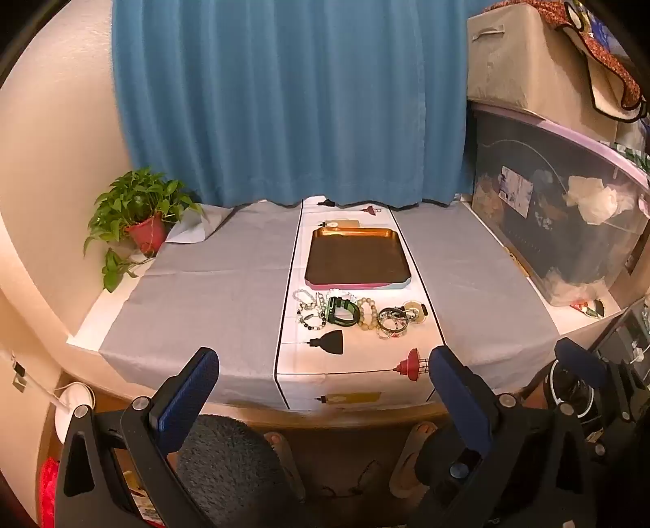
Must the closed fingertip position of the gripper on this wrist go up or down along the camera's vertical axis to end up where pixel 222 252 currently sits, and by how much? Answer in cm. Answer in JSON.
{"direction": "up", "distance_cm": 10.7}

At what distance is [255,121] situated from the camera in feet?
2.38

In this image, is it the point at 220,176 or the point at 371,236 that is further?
the point at 220,176

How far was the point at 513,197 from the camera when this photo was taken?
57.0 cm

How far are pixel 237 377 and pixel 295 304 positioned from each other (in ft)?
0.67

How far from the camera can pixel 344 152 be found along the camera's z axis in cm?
73.9

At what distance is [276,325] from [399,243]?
1.364 ft

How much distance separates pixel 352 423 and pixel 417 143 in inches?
37.18

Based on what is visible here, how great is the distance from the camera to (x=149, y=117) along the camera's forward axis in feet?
1.98

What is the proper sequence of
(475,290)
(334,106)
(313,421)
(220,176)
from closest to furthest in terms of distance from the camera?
1. (475,290)
2. (334,106)
3. (313,421)
4. (220,176)

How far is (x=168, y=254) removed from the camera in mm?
743

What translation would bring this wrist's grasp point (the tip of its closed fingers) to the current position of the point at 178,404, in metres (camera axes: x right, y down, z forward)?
(-0.052, 0.012, -0.060)

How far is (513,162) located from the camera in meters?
0.52

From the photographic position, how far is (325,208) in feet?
2.97

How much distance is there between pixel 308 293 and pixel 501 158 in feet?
2.39

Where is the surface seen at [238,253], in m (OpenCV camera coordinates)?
(-0.253, -0.066, 0.715)

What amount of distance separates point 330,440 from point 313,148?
1038mm

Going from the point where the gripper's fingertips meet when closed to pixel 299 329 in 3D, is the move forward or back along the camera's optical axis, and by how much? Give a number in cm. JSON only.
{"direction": "forward", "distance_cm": 36.3}

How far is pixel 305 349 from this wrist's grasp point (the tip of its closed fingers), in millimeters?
344

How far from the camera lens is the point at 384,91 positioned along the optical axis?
0.60 metres

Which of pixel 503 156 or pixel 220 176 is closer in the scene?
pixel 503 156

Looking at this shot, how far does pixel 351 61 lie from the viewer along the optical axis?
54.4 cm

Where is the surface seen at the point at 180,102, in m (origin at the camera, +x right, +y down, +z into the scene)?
(-0.482, -0.584, 0.590)

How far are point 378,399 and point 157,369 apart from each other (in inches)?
18.91

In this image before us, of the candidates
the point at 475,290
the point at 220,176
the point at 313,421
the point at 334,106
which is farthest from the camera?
the point at 220,176

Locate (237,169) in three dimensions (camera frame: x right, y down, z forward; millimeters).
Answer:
(-312, -386, 817)

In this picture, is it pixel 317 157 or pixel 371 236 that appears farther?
pixel 317 157
